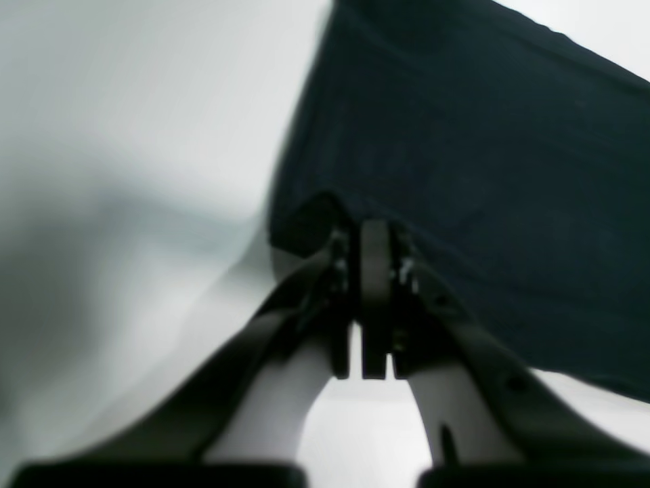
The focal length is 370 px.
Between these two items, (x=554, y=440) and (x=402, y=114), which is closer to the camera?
(x=554, y=440)

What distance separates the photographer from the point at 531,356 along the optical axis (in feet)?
0.681

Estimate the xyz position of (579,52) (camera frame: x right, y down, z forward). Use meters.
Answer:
(0.253, -0.190, 0.338)

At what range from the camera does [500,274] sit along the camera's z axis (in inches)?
9.30

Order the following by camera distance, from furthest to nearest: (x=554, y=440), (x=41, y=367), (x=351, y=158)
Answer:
(x=351, y=158)
(x=41, y=367)
(x=554, y=440)

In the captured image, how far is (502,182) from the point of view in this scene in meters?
0.270

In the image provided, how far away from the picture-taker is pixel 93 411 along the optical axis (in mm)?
178

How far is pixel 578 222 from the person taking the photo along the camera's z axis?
272mm

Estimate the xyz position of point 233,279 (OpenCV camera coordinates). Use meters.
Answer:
(-0.049, 0.019, 0.208)

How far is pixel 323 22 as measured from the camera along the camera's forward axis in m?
0.286

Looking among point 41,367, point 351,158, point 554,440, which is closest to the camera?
point 554,440

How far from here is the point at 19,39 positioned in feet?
0.777

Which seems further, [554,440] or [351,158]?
[351,158]

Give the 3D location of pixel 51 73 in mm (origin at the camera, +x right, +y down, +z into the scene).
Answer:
(-159, -100, 233)

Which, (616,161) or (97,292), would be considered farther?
(616,161)

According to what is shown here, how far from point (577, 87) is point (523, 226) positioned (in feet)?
0.574

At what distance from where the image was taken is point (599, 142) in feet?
1.010

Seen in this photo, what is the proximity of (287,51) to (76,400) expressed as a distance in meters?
0.244

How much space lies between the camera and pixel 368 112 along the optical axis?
0.267 meters

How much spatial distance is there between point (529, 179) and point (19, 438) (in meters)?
0.340

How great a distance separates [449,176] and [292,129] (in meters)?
0.115

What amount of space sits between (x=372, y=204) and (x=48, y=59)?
211 mm

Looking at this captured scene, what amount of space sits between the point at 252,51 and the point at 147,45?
6.6 centimetres
